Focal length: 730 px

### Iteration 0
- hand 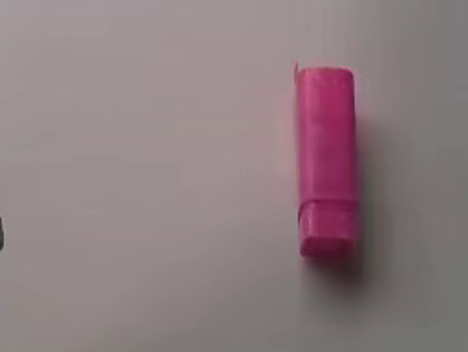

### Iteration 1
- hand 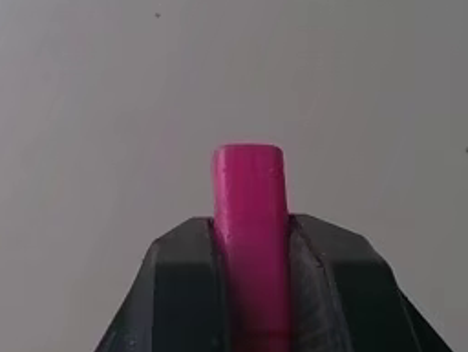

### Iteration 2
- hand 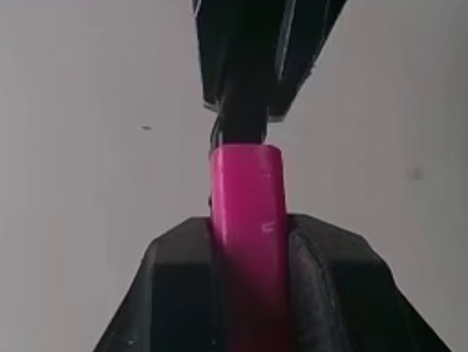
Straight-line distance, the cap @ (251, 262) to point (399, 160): 130 millimeters.
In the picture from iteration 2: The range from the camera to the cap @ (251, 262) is 93 millimeters.
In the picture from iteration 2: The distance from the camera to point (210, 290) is 75 millimeters.
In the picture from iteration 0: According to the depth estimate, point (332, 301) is 123 millimeters from the camera.
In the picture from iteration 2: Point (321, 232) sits 89 millimeters from the camera.
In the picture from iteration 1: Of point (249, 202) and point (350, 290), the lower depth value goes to point (350, 290).
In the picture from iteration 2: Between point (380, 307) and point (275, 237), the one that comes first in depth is point (380, 307).
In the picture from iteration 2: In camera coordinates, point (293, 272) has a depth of 91 millimeters.
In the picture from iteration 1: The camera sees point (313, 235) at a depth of 85 millimeters.
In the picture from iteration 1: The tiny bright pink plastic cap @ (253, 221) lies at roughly 93 millimeters from the camera.
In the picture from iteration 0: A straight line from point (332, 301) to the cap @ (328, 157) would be 24 millimeters long.
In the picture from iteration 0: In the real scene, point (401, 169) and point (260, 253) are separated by 31 millimeters, point to point.
